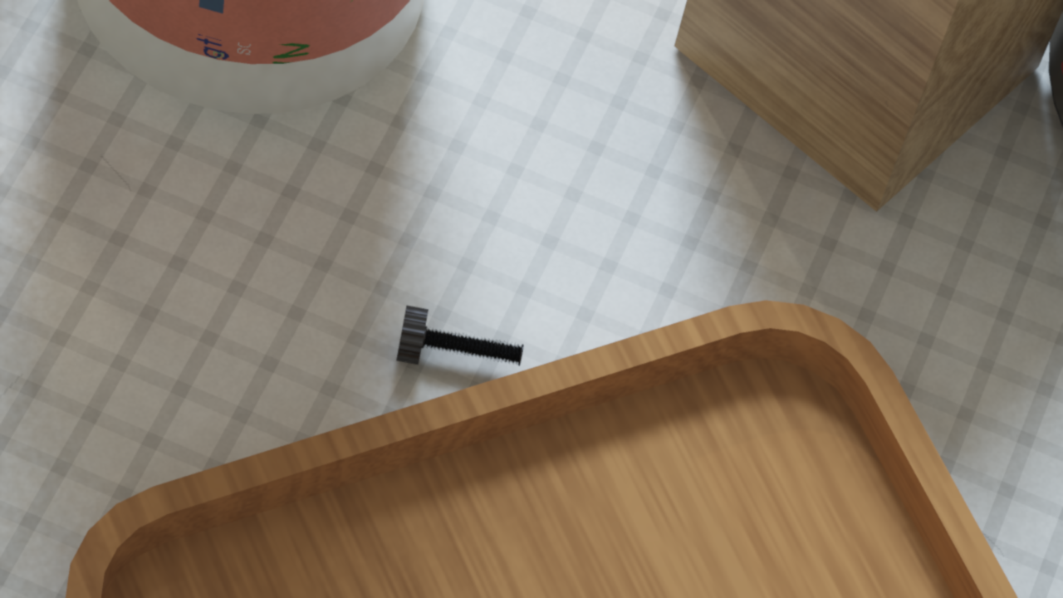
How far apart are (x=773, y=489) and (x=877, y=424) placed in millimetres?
21

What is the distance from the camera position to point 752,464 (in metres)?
0.58

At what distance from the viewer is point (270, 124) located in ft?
2.00

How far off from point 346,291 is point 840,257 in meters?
0.09

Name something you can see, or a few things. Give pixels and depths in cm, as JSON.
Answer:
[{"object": "bolt", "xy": [468, 345], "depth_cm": 58.4}]

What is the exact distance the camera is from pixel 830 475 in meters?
0.58

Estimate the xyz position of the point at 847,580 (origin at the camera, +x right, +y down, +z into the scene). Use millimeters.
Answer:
(52, 47, 572)

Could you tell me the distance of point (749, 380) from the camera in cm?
59.0

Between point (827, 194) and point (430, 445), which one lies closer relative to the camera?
point (430, 445)

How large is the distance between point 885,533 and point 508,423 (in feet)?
0.22

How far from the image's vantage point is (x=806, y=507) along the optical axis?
0.58m

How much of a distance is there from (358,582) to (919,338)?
0.368ft

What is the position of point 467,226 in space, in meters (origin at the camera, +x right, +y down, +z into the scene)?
(-0.011, -0.013, 0.603)

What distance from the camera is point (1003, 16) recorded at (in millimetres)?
593

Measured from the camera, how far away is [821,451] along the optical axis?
0.58m

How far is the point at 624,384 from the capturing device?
1.908 ft

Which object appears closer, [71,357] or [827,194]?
[71,357]
